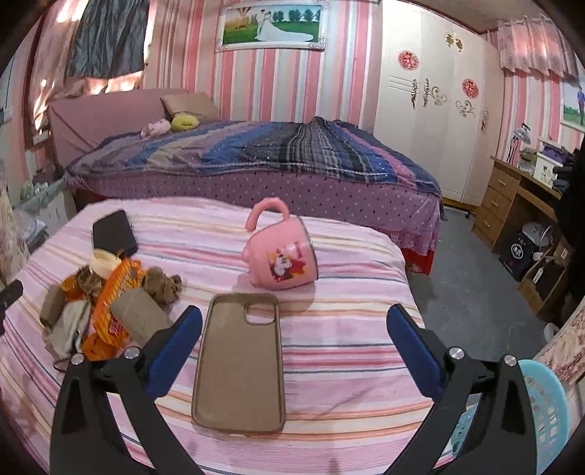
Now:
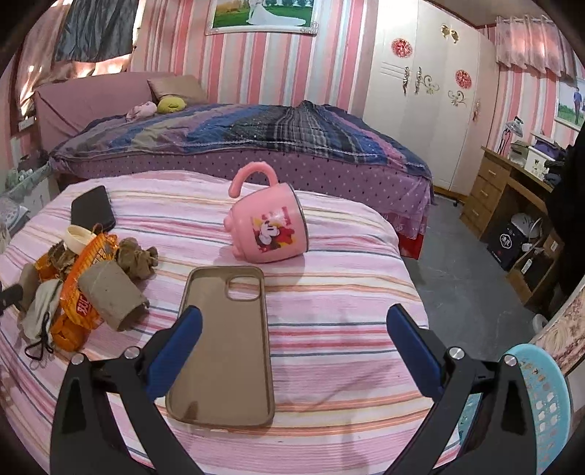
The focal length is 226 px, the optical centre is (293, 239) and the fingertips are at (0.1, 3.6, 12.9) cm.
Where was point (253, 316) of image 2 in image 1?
[269, 338]
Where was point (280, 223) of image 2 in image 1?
[293, 257]
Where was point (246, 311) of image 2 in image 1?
[262, 333]
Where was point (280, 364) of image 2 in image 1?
[292, 380]
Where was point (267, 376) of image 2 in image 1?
[279, 389]
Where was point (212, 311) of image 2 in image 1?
[232, 333]
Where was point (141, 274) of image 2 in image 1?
[166, 299]
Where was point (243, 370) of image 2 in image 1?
[259, 384]
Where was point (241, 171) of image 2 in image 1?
[256, 207]
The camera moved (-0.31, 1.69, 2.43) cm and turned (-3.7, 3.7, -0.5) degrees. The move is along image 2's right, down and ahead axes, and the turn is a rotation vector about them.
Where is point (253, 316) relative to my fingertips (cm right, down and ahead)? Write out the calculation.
In image 1: (269, 338)
Lens distortion: small
Without the rotation = (269, 338) rotated by (3.7, -3.7, 0.5) degrees = (254, 322)
Parallax in y = 322 − 316 = 6 px, too small to triangulate
Depth ≈ 18.2 cm
Right of the camera ≈ -3.4 cm
Down from the camera ≈ 6.5 cm
From the fingertips = (right, down, depth) − fingertips = (-3.4, 6.5, 18.2) − (0.1, 3.6, 12.9) = (-3.5, 2.9, 5.3) cm
Between the fingers? no
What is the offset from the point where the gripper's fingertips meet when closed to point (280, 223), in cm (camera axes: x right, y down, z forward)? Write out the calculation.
In image 1: (293, 257)
Lens distortion: small
Without the rotation = (293, 257) rotated by (3.7, -3.7, 0.5) degrees = (278, 242)
Parallax in y = 242 − 223 = 19 px
Pixels from centre = 242 − 239 = 3 px
Depth = (focal length × move down − pixels from centre × move ahead) / parallax = (226 × 1.69 − 3 × 2.43) / 19 = (381.94 − 7.29) / 19 = 374.65 / 19 = 19.7 cm
Right of the camera = (x − centre x) × depth / focal length = (280 − 293) × 19.7 / 226 = -1.1 cm
Down from the camera = (y − centre y) × depth / focal length = (223 − 239) × 19.7 / 226 = -1.4 cm
From the fingertips = (right, down, depth) − fingertips = (-1.1, -1.4, 19.7) − (0.1, 3.6, 12.9) = (-1.2, -5.0, 6.8) cm
Between the fingers? no
